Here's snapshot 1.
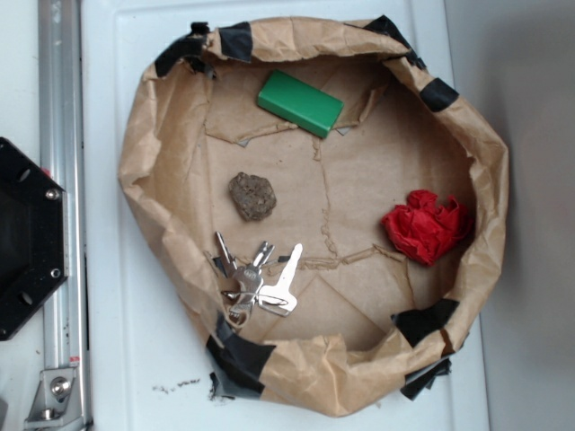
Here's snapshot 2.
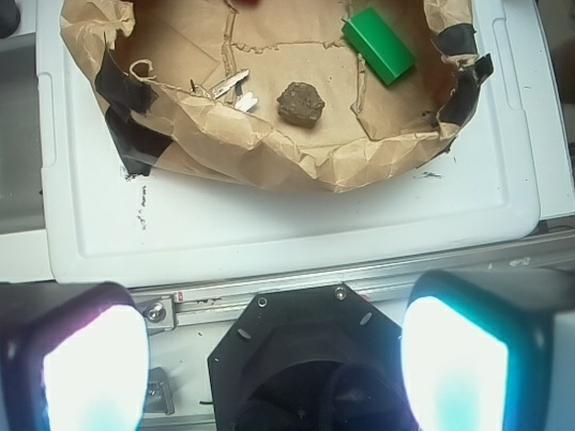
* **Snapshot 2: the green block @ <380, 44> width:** 3.2 centimetres
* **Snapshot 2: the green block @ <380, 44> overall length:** 6.3 centimetres
